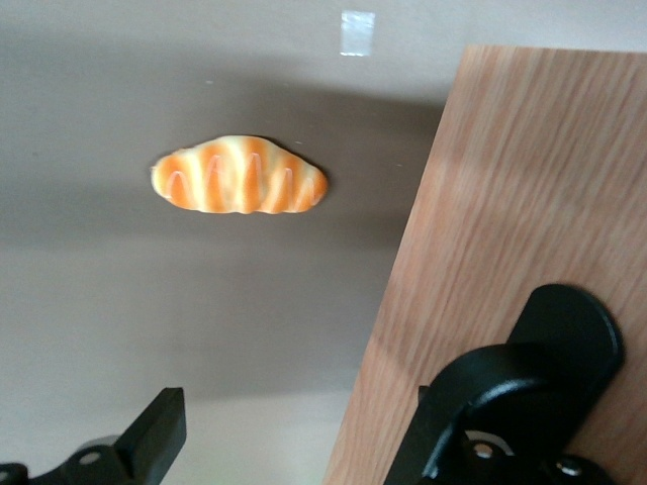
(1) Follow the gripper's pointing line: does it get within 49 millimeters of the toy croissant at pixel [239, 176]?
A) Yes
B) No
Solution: B) No
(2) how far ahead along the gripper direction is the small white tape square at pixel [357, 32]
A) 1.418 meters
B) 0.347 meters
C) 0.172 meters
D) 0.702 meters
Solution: C) 0.172 meters
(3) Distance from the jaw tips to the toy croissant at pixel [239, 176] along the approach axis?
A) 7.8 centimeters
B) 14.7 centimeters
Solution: B) 14.7 centimeters
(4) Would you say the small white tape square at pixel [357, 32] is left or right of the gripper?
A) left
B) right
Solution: B) right
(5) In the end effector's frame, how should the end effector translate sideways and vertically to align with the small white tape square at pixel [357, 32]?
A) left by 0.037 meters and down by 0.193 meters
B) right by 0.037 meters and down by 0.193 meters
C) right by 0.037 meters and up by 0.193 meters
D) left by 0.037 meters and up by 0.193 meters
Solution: C) right by 0.037 meters and up by 0.193 meters
